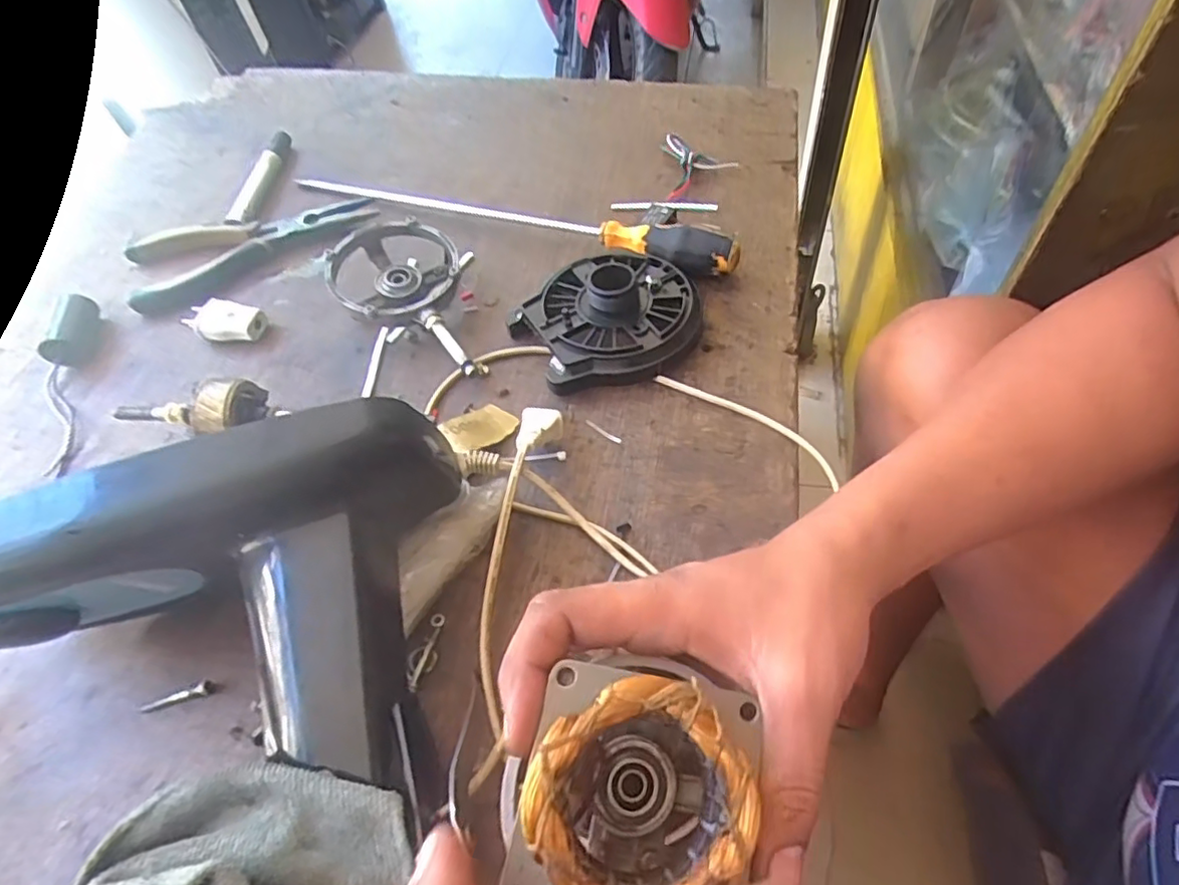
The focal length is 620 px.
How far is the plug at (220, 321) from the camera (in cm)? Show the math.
Opposite edges: (181, 320), (267, 330)
Physical size across the line of sight ≈ 6.2 cm
Size in pixels = √((267 − 181)² + (330 − 320)²) = 87 px
Distance = focal length × physical size ÷ size in pixels = 620 × 6.2 ÷ 87 = 44.2 cm
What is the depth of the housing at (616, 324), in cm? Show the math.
Opposite edges: (507, 324), (703, 324)
Physical size across the line of sight ≈ 13.6 cm
Size in pixels = 703 − 507 = 196 px
Distance = focal length × physical size ÷ size in pixels = 620 × 13.6 ÷ 196 = 43.0 cm
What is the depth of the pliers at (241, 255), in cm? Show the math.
Opposite edges: (135, 312), (367, 200)
Physical size across the line of sight ≈ 20.6 cm
Size in pixels = √((367 − 135)² + (312 − 200)²) = 258 px
Distance = focal length × physical size ÷ size in pixels = 620 × 20.6 ÷ 258 = 49.5 cm
